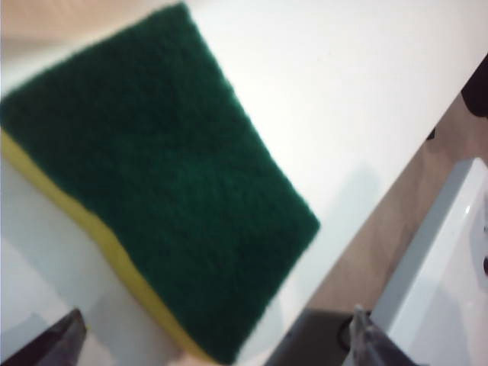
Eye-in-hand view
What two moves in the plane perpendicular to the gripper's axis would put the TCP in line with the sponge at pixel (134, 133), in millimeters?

left by 25 mm and up by 43 mm

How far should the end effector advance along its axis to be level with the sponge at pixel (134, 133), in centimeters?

3.2 cm

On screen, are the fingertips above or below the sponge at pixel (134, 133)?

below

